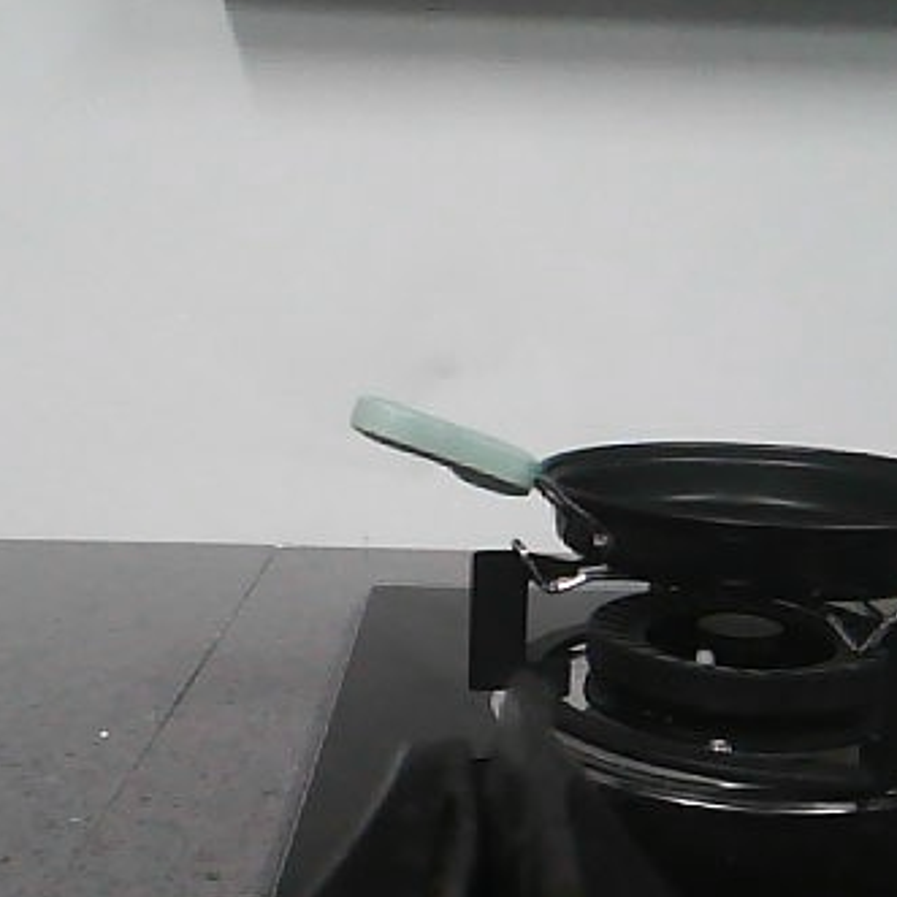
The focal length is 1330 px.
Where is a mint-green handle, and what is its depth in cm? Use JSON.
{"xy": [472, 453], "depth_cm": 39.1}
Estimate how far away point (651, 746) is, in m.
0.418
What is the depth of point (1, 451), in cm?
73.6
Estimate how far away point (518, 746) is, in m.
0.121
